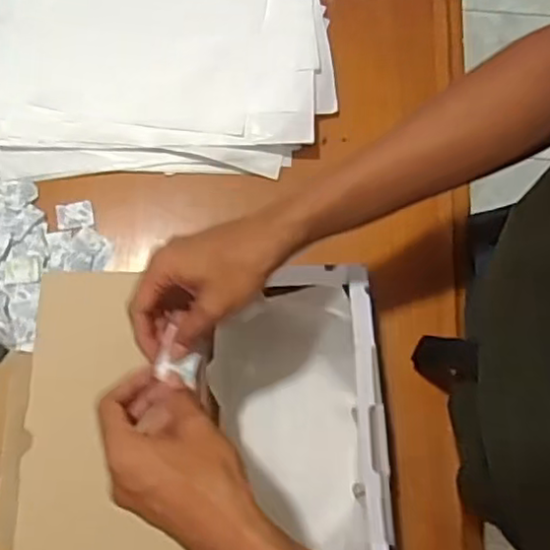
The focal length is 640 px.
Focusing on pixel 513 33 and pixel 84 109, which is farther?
pixel 513 33

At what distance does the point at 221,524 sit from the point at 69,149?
1.456 ft

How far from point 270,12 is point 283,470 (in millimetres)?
484

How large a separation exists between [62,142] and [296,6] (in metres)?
0.316

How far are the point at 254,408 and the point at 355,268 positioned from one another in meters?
0.175

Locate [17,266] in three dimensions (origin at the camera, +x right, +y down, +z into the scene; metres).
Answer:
(-0.274, -0.012, 0.664)

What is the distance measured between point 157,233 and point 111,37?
0.243 metres

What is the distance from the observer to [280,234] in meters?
0.457

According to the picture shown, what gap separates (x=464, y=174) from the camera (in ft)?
1.543

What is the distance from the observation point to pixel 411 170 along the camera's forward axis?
45.8 centimetres

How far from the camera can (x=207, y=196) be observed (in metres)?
0.722

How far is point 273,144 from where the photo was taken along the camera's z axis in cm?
68.9

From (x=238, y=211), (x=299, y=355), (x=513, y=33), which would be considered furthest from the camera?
(x=513, y=33)

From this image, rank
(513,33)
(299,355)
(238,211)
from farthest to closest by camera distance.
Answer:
(513,33) > (238,211) > (299,355)

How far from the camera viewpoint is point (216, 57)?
0.706 meters

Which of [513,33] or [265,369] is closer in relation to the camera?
[265,369]

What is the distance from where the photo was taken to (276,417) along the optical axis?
65.8 centimetres

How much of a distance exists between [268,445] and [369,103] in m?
0.376

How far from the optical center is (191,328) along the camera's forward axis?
478mm

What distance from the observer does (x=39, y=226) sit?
0.684 metres

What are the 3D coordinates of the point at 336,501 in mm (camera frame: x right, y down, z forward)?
(50, 191, 644)

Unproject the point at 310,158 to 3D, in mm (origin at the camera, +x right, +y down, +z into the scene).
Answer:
(39, -136, 719)
